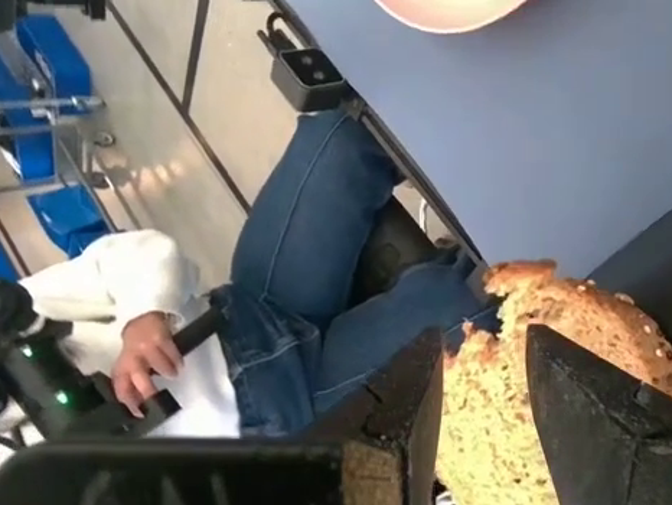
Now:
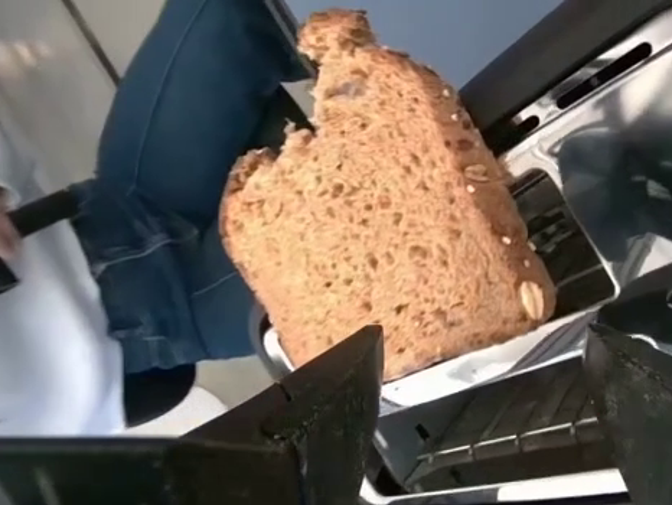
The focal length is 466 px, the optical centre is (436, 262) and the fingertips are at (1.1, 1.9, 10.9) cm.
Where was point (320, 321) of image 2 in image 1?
out of view
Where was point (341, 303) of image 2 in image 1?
[532, 500]
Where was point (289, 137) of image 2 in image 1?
[470, 338]
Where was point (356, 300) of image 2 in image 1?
[548, 502]
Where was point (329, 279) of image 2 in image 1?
[518, 476]
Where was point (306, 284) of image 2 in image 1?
[492, 475]
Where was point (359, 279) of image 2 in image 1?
[555, 482]
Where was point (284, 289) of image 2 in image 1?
[468, 474]
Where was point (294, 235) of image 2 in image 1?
[479, 429]
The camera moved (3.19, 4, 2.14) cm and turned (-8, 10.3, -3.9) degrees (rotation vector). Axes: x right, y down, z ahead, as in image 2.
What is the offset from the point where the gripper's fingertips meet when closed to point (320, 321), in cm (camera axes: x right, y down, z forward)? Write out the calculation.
Match in image 1: out of view, so can't triangulate
Estimated depth ≈ 14.8 cm
Right of the camera = (x − centre x) × depth / focal length = (320 − 436) × 14.8 / 466 = -3.7 cm
Down from the camera = (y − centre y) × depth / focal length = (321 − 262) × 14.8 / 466 = 1.9 cm
Offset = (right, down, depth) − fingertips = (-3.7, 1.9, 14.8) − (1.1, 1.9, 10.9) = (-4.8, 0.0, 3.9) cm
Between the fingers? no
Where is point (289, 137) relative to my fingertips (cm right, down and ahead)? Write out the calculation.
Match in image 1: (470, 338)
Lens distortion: small
With the camera's turn undone = (470, 338) rotated by (8, -10.3, 3.9) degrees = (383, 272)
Shift in y = 272 − 137 = 135 px
Pixels from centre = 272 − 262 = 10 px
Depth = (focal length × move down − pixels from centre × move ahead) / shift = (466 × 4 − 10 × 2.14) / 135 = (1864 − 21.4) / 135 = 1842.6 / 135 = 13.6 cm
Right of the camera = (x − centre x) × depth / focal length = (289 − 436) × 13.6 / 466 = -4.3 cm
Down from the camera = (y − centre y) × depth / focal length = (137 − 262) × 13.6 / 466 = -3.6 cm
Offset = (right, down, depth) − fingertips = (-4.3, -3.6, 13.6) − (1.1, 1.9, 10.9) = (-5.4, -5.5, 2.7) cm
Between the fingers? no
